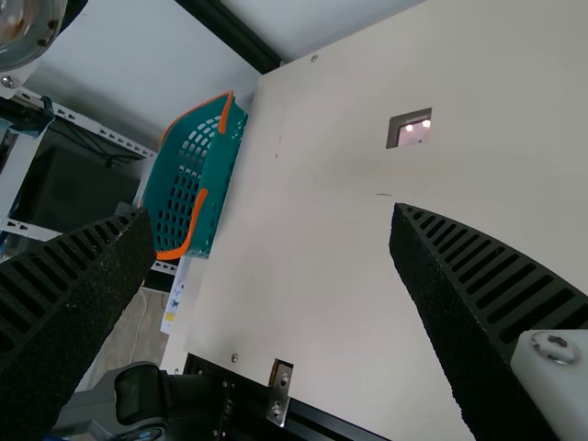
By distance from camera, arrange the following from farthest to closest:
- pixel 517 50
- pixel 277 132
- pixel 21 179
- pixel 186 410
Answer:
pixel 21 179, pixel 277 132, pixel 186 410, pixel 517 50

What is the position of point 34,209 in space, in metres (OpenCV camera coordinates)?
(-0.778, -0.030, 1.066)

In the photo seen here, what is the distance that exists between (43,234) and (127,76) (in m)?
0.530

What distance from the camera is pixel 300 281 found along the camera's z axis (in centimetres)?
53.5

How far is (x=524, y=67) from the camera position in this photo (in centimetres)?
41.1

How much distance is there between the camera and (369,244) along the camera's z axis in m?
0.475

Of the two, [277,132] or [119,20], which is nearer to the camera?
[277,132]

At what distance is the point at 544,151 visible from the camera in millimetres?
368

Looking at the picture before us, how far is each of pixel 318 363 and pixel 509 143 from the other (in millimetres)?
348

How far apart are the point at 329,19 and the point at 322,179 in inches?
13.35

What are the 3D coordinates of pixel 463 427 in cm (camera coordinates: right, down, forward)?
(16.0, 19.7, 33.8)

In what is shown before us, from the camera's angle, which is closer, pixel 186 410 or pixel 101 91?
pixel 186 410

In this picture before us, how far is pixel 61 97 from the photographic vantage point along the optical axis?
1.255 m

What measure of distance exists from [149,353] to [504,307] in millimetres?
2492

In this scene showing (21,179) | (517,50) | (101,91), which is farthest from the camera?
(101,91)

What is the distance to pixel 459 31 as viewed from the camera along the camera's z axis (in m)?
0.487

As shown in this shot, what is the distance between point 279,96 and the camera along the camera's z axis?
2.405 feet

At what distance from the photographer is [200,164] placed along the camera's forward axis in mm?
974

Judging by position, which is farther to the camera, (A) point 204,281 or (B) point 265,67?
(B) point 265,67

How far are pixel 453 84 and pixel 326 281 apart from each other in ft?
1.024

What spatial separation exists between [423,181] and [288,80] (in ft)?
1.323

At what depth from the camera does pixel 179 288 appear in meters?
1.265

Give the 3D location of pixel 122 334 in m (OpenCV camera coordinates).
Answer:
(-1.227, 0.818, 2.551)
